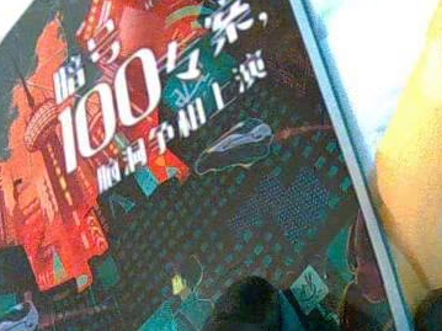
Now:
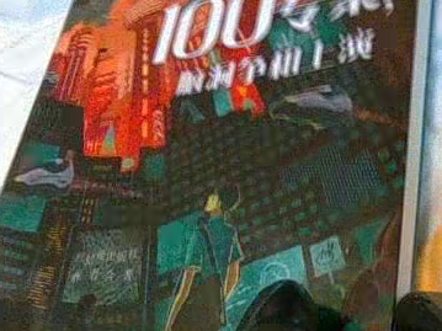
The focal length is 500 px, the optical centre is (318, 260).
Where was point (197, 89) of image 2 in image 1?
[117, 178]
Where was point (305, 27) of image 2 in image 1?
[194, 74]
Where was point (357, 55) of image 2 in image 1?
[254, 78]
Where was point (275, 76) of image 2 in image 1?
[185, 134]
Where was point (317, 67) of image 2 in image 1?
[220, 106]
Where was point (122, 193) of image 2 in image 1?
[89, 313]
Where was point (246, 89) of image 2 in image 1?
[163, 158]
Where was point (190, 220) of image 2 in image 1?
[163, 311]
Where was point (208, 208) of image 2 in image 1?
[176, 291]
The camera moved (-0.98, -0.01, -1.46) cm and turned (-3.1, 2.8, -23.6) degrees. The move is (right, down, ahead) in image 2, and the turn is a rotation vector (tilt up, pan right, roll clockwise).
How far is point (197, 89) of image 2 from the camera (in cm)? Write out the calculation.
Same point in image 1: (117, 178)
Lens distortion: small
Without the rotation = (117, 178) rotated by (3.1, -2.8, 23.6) degrees = (143, 67)
Disparity in x = 143 - 197 = -54 px
Pixels from centre = 143 - 318 = -175 px
Depth = (focal length × move right - pixels from centre × move ahead) / disparity = (500 × (-0.98) - (-175) × (-1.46)) / (-54) = (-490 - 255.5) / (-54) = -745.5 / (-54) = 13.8 cm
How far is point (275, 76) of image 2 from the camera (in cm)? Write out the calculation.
Same point in image 1: (185, 134)
Lens distortion: small
Without the rotation = (185, 134) rotated by (3.1, -2.8, 23.6) degrees = (226, 55)
Disparity in x = 226 - 275 = -49 px
Pixels from centre = 226 - 318 = -92 px
Depth = (focal length × move right - pixels from centre × move ahead) / disparity = (500 × (-0.98) - (-92) × (-1.46)) / (-49) = (-490 - 134.32) / (-49) = -624.32 / (-49) = 12.7 cm
